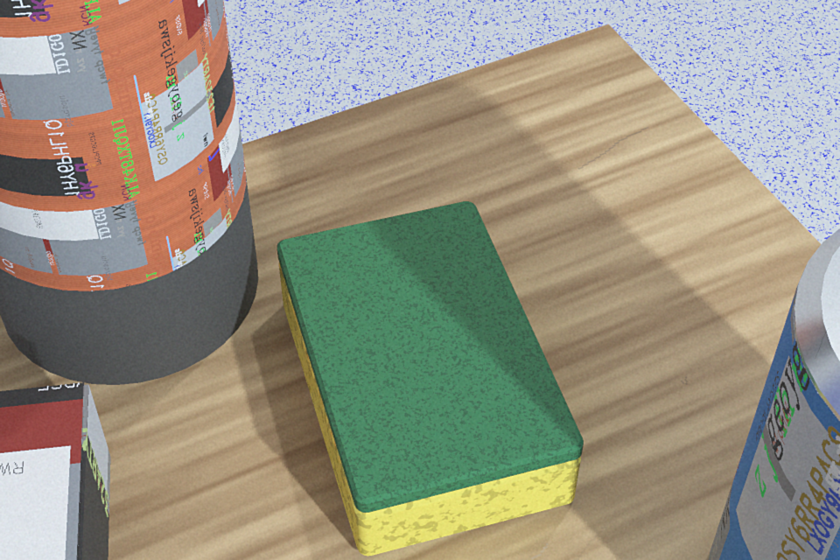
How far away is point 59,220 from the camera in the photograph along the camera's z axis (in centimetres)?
32.0

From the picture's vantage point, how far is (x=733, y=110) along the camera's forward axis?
1.875 meters

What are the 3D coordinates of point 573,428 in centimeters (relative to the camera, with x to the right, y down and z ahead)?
(3.8, 3.7, 32.8)

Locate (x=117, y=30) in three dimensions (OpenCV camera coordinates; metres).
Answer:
(-0.065, -0.054, 0.285)

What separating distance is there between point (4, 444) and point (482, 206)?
0.167 meters

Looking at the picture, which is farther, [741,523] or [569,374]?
[569,374]

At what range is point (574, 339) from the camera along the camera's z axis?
15.01 inches

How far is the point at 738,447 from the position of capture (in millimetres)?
357

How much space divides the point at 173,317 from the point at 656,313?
5.47 inches

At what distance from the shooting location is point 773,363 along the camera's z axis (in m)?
0.267

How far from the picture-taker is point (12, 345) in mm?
379

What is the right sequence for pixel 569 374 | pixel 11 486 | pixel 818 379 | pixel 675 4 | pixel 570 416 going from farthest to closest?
pixel 675 4 > pixel 569 374 > pixel 570 416 > pixel 11 486 > pixel 818 379

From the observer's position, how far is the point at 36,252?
33.1 cm

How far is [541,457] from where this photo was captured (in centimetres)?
32.3

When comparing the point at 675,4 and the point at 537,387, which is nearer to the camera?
the point at 537,387

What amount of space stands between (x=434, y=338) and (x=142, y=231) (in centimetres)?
7.9

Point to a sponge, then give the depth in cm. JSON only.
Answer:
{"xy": [426, 377], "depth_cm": 33.8}

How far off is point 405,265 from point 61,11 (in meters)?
0.124
